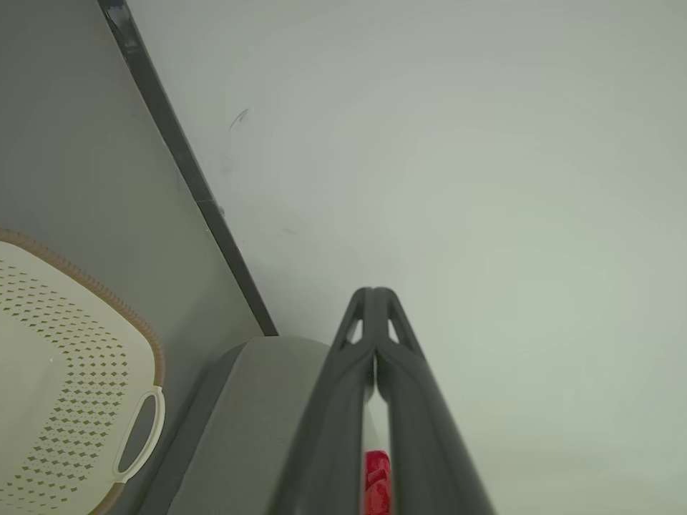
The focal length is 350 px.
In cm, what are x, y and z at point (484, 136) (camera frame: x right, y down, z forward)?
(27.6, -23.8, 65.7)

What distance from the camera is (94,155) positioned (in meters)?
0.62

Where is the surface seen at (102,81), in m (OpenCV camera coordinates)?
(-0.423, -0.310, 0.638)

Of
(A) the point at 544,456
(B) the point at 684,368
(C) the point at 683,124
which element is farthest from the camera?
(A) the point at 544,456

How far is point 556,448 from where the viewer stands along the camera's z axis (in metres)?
1.21

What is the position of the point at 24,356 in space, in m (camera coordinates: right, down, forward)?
(-0.419, 0.131, 0.490)

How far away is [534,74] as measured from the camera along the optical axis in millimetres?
578

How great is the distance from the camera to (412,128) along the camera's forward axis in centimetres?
67.6

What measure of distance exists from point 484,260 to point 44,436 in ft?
2.71

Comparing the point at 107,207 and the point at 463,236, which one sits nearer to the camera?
the point at 107,207

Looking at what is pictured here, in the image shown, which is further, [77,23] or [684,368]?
[684,368]

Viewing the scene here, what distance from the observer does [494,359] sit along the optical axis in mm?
1004

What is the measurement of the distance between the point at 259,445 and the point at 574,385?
3.087 ft

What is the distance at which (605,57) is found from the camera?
1.764ft

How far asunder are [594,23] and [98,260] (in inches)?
36.02

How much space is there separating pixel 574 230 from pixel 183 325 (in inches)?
35.06

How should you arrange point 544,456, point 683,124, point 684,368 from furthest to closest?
point 544,456 > point 684,368 > point 683,124

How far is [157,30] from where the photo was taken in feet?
2.17

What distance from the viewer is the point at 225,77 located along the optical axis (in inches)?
27.10

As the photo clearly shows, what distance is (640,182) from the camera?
63.8cm

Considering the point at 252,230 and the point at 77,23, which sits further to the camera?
the point at 252,230

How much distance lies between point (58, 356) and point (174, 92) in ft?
1.70

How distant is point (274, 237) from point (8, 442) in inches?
22.66
